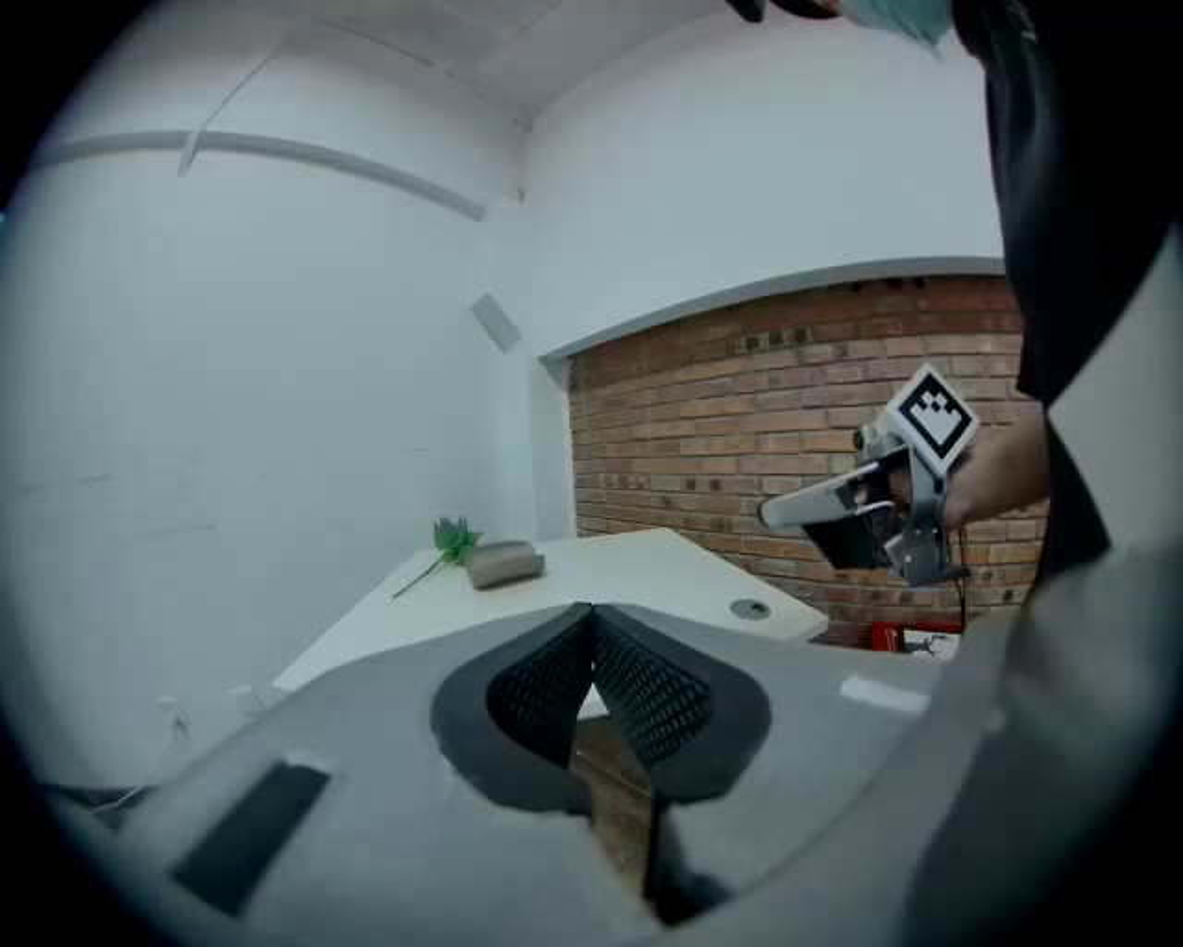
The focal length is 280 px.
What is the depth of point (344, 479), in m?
0.65
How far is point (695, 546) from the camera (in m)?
0.71
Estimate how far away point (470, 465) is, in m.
0.98
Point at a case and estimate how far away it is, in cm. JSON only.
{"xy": [503, 563], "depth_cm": 53.6}
